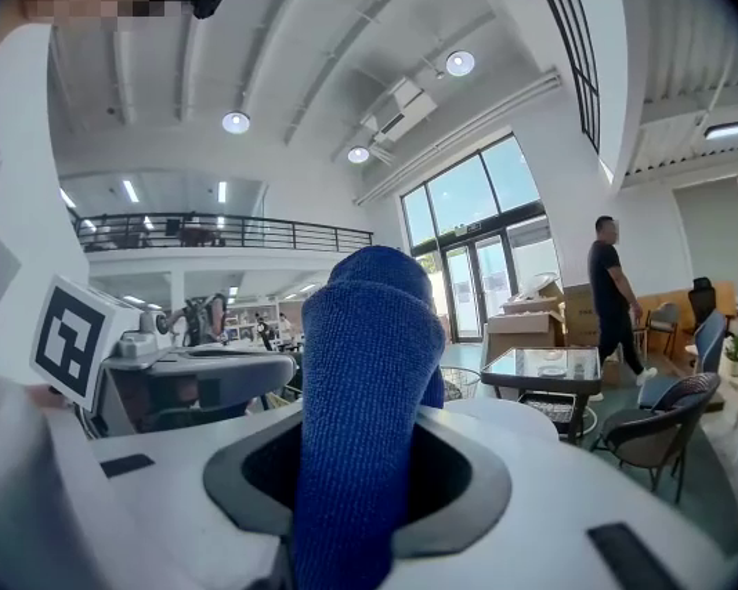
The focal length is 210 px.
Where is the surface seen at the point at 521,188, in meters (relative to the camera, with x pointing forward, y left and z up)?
(3.696, -3.308, 2.296)

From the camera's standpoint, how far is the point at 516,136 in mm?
3311

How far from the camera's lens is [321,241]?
5.778 m

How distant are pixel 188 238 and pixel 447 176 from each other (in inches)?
264.75

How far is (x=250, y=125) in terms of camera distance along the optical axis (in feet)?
13.814

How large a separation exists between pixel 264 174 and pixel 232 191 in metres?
1.302

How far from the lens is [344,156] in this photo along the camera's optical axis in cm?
598.0

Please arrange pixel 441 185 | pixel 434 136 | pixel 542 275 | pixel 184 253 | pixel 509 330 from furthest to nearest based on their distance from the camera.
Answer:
1. pixel 441 185
2. pixel 434 136
3. pixel 184 253
4. pixel 542 275
5. pixel 509 330

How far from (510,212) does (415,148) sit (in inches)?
115.36

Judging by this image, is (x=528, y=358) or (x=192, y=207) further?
(x=192, y=207)

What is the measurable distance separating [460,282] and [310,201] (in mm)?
4901

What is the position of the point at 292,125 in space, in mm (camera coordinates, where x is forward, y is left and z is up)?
(4582, 2041, 4663)

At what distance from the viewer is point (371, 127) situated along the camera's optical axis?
410.0cm

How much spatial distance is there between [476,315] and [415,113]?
4903mm

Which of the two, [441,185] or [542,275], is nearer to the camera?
[542,275]

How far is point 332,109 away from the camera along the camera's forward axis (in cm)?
430.0

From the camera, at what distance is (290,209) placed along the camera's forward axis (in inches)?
221.04

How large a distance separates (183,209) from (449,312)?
9.002 meters

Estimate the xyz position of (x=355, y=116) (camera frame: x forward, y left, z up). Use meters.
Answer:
(4.645, 0.307, 4.815)

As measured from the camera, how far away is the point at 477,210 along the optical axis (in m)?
4.565

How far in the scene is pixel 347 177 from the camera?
258.76 inches

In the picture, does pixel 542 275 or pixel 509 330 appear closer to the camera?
pixel 509 330

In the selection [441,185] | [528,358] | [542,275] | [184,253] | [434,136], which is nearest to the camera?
[528,358]
